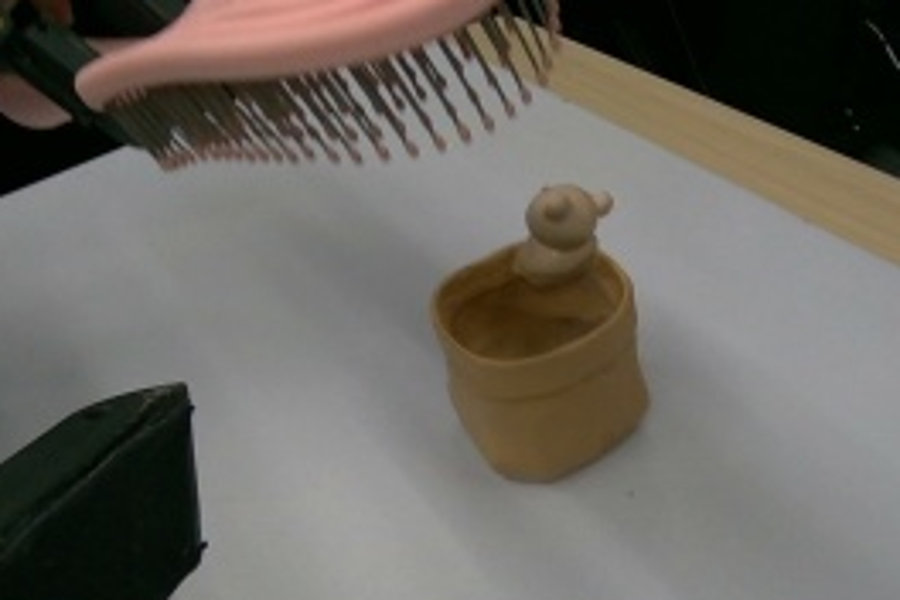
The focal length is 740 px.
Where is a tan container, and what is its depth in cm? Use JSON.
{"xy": [547, 380], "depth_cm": 26.6}
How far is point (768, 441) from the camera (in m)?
0.315
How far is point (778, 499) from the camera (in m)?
0.296
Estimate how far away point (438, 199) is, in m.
0.466
